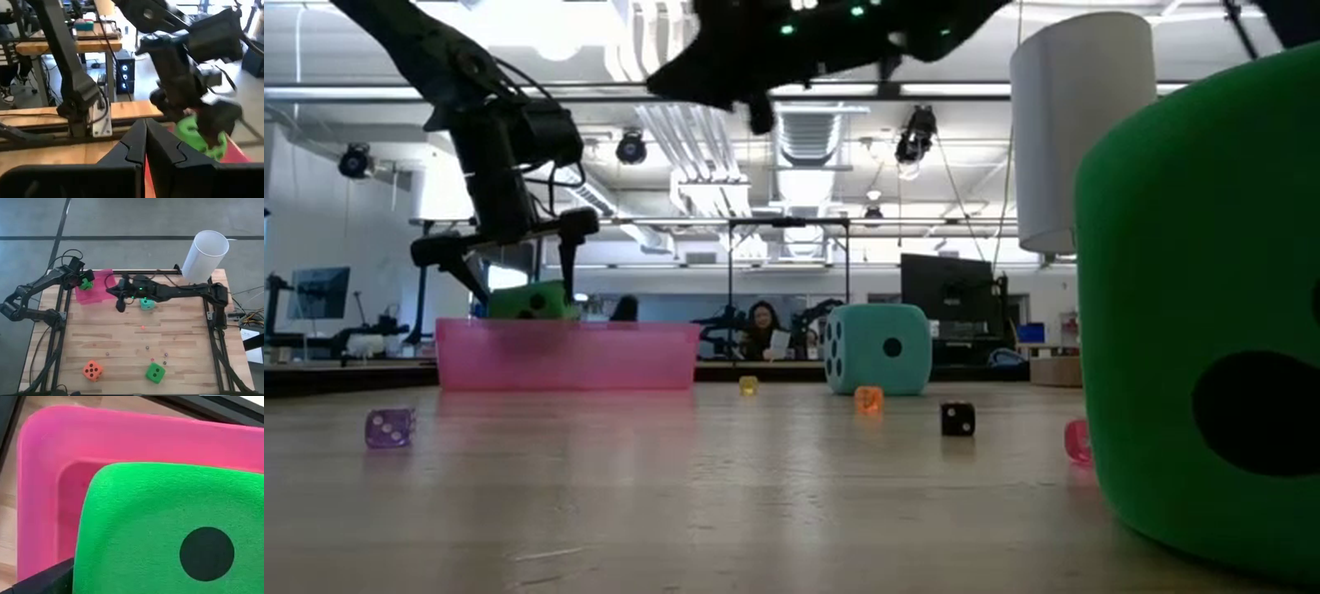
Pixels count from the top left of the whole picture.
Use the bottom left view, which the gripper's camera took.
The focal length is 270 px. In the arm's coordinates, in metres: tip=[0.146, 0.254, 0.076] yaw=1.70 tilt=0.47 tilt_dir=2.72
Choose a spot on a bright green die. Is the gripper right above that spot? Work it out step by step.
Bright green die: pixel (193, 563)
Where the gripper would land: (187, 563)
Error right in the picture: about -0.007 m, ignoring height (the point only appears right of the landing spot because of the viewpoint)
Error up in the picture: about 0.004 m
Picture right, in the arm's axes = (cos(yaw), sin(yaw)) = (cos(1.70), sin(1.70)) = (-0.129, 0.992)
Picture up, in the arm's axes = (-sin(yaw), cos(yaw)) = (-0.992, -0.129)
Move = error right * picture right + error up * picture up = -0.007 * (-0.129, 0.992) + 0.004 * (-0.992, -0.129) = (-0.003, -0.007) m
Goal = tip + move = (0.146, 0.254) + (-0.003, -0.007) = (0.143, 0.247) m
Distance to move = sqrt((-0.003)^2 + (-0.007)^2) = 0.008 m
Lined up (within 0.02 m)? 0.008 < 0.02, so yes
